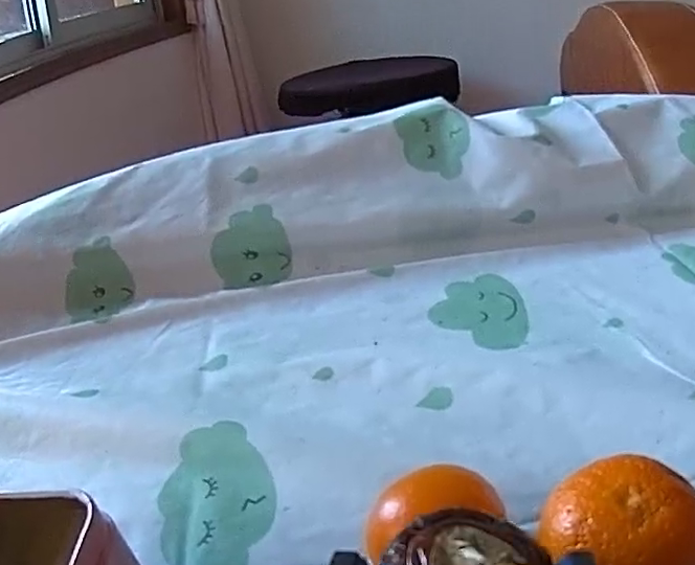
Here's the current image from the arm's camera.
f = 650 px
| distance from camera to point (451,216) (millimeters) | 342 |
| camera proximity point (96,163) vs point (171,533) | point (171,533) |
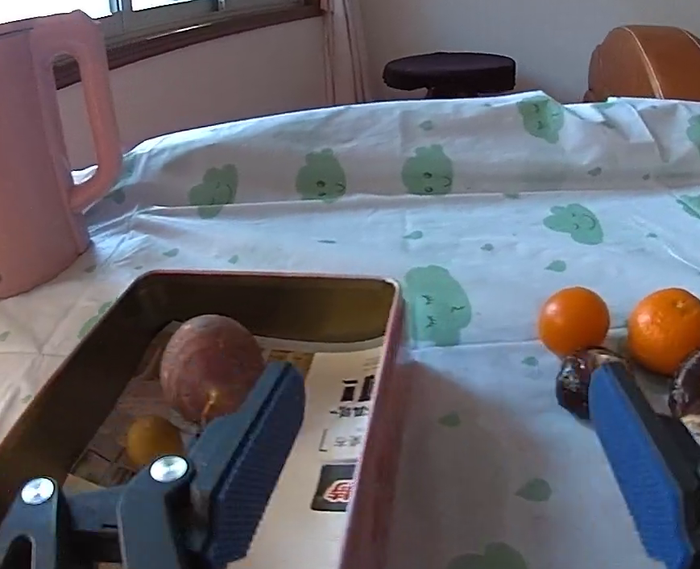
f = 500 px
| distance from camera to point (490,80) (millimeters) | 1862 |
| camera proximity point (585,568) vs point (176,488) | point (176,488) |
